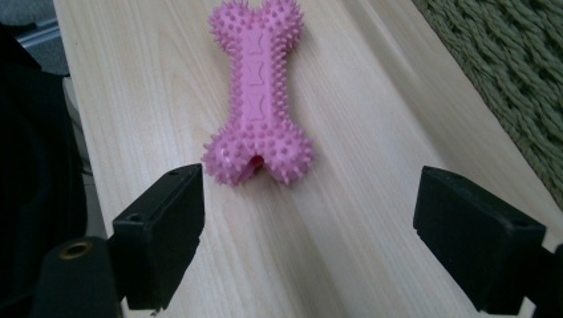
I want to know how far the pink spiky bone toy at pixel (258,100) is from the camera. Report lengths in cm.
15.4
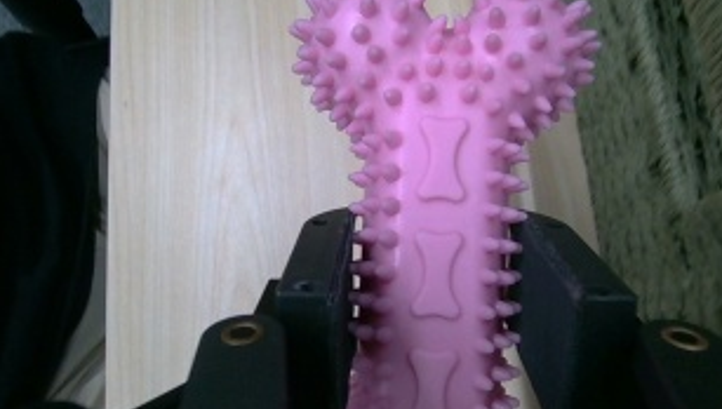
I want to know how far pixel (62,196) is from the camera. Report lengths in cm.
33.5
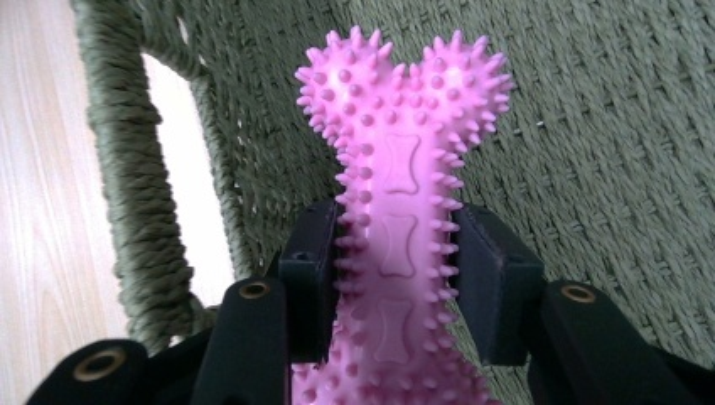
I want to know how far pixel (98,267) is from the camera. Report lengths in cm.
22.2
